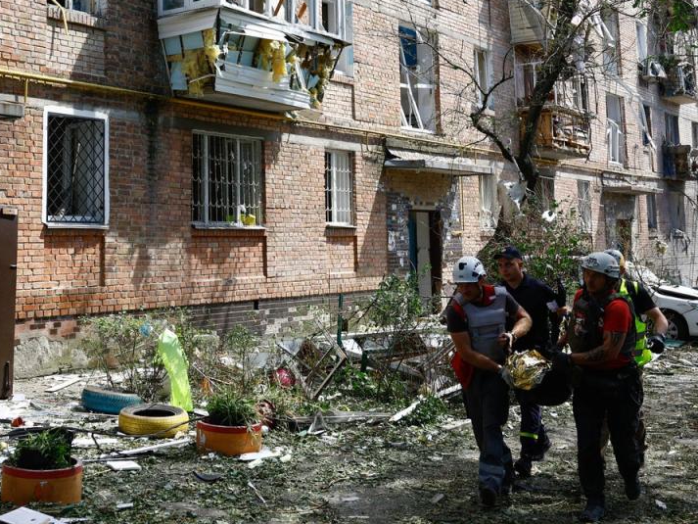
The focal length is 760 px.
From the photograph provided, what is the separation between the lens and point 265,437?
7521mm

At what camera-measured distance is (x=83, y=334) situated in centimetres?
1113

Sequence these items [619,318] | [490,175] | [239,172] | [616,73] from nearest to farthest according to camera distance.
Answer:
[619,318] → [239,172] → [490,175] → [616,73]

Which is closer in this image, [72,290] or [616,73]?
[72,290]

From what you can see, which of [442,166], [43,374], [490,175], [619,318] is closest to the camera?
[619,318]

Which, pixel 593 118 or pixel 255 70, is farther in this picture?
pixel 593 118

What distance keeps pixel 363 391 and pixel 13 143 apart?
18.9 feet

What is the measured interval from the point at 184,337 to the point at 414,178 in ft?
27.8

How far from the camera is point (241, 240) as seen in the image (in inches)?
529

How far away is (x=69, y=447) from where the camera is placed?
554 cm

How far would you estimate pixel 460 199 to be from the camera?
707 inches

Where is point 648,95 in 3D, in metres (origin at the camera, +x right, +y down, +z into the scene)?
(10.35, -5.75, 25.80)

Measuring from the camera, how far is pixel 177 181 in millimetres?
12396

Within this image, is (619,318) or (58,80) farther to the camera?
(58,80)

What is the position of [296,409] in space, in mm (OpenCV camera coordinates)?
(-567, 1595, 8329)

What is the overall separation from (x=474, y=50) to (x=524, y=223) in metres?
8.44

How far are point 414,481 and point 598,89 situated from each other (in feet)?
64.9

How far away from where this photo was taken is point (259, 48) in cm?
1240

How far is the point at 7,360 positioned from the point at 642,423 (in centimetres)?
713

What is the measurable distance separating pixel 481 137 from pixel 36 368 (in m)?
11.9

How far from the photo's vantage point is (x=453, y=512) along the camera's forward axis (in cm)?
539

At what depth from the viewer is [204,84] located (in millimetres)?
11826

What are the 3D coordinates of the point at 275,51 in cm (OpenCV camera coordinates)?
(-120, -346, 1253)
